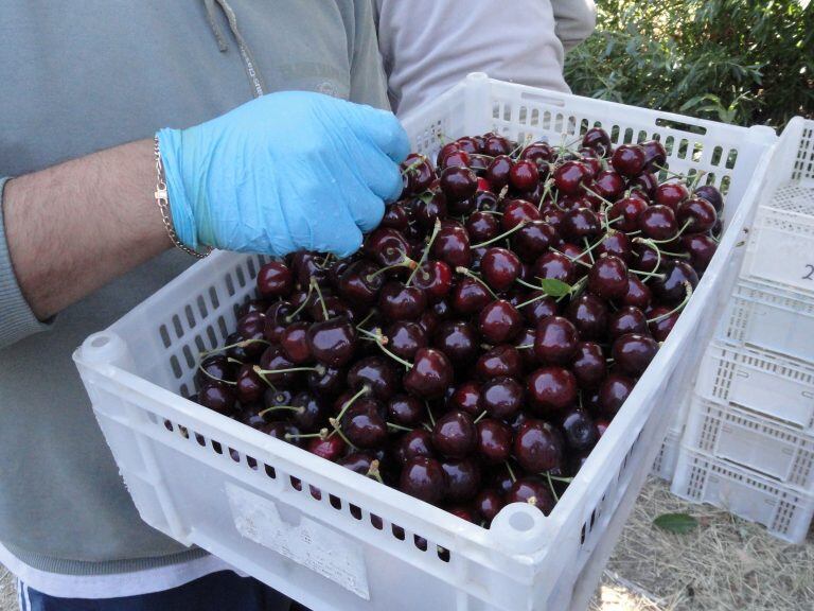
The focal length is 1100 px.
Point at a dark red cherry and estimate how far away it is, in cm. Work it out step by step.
Position in the image: (538, 447)
Opposite edges: (526, 420), (548, 470)
Apparent size = √((548 − 526)² + (470 − 420)²) = 55 px
Actual size ≈ 2.9 cm
Distance = focal length × actual size / apparent size = 1100 × 2.9 / 55 = 58.0 cm
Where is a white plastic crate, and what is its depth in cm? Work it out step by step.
Position in the image: (351, 509)
Opposite edges: (155, 525), (738, 255)
Apparent size = √((738 − 155)² + (525 − 255)²) = 642 px
Actual size ≈ 35.0 cm
Distance = focal length × actual size / apparent size = 1100 × 35.0 / 642 = 60.0 cm
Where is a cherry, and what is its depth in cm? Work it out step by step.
Position in the image: (428, 373)
Opposite edges: (418, 395), (441, 352)
Apparent size = √((441 − 418)² + (395 − 352)²) = 49 px
Actual size ≈ 2.7 cm
Distance = focal length × actual size / apparent size = 1100 × 2.7 / 49 = 60.6 cm
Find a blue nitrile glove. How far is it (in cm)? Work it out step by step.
Position in the image: (283, 174)
Opposite edges: (169, 189), (406, 155)
Apparent size = √((406 − 169)² + (189 − 155)²) = 239 px
Actual size ≈ 13.5 cm
Distance = focal length × actual size / apparent size = 1100 × 13.5 / 239 = 62.1 cm
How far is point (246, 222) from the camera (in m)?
0.618
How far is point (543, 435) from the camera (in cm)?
58.2
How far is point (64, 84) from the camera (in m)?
0.644
